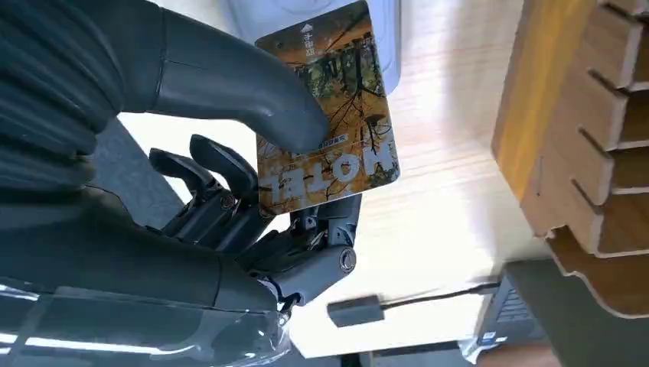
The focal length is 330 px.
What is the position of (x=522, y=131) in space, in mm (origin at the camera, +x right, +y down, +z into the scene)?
(131, -36, 218)

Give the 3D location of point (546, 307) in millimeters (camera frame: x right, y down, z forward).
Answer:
(217, 119, 321)

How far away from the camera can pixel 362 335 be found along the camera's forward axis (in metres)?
0.52

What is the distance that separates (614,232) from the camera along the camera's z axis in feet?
0.55

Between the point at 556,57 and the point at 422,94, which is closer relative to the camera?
the point at 556,57

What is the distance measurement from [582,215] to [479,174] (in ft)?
0.43

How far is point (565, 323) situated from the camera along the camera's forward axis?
0.30 m

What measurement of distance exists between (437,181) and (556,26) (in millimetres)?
154

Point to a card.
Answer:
(337, 115)

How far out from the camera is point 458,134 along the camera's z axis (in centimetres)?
26.3

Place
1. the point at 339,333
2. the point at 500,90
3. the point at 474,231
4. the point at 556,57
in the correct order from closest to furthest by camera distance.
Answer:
the point at 556,57 → the point at 500,90 → the point at 474,231 → the point at 339,333

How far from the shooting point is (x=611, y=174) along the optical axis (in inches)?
5.83

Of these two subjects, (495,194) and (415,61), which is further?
(495,194)

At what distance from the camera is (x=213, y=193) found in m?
0.16

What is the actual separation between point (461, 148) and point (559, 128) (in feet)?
0.32

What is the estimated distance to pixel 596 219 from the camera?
15.8cm

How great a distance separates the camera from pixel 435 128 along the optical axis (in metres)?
0.26

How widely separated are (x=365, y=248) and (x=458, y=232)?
100mm
